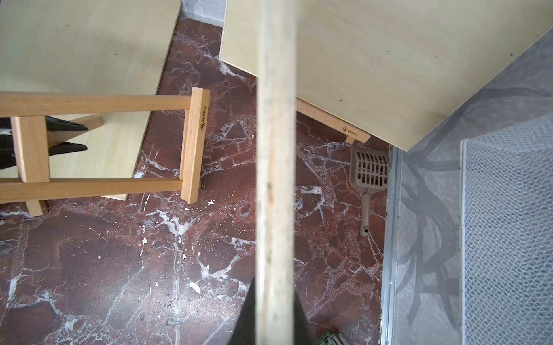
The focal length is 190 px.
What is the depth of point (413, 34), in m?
0.299
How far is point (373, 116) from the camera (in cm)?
40.1
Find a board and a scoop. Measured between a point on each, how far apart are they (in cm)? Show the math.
Board: at (394, 61), depth ≈ 33.0 cm
Scoop: at (367, 162), depth ≈ 45.4 cm
Gap in the image plane ≈ 15.4 cm
Depth gap = 45.4 - 33.0 = 12.4 cm
Straight-line distance = sqrt(gap in the image plane^2 + depth gap^2) = sqrt(15.4^2 + 12.4^2) = 19.8 cm
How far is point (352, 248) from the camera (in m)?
0.442
